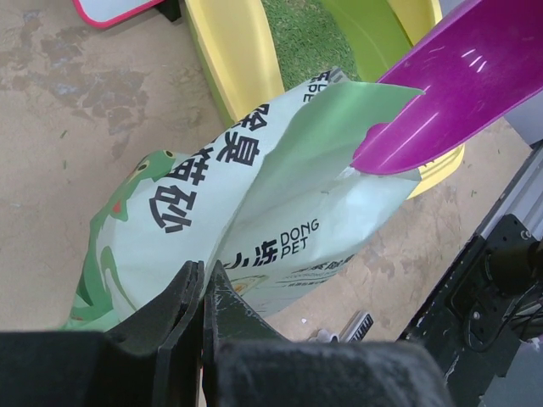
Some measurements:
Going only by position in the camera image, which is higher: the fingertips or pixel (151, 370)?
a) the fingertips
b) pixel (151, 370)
a

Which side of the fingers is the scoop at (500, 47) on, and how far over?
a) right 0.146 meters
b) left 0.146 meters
a

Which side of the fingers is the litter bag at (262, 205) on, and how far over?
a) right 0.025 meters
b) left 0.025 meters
a

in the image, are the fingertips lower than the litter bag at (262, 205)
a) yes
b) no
a

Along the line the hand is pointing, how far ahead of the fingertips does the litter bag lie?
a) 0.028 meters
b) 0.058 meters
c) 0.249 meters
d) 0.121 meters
a

